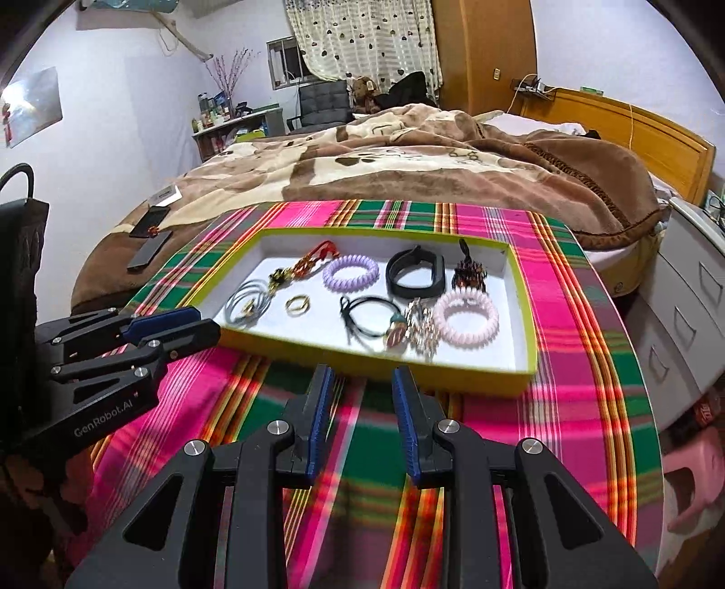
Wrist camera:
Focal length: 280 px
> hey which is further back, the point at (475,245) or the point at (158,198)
I'd go with the point at (158,198).
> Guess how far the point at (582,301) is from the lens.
Looks like 21.6 cm.
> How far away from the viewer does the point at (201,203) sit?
Estimated at 66.5 cm.
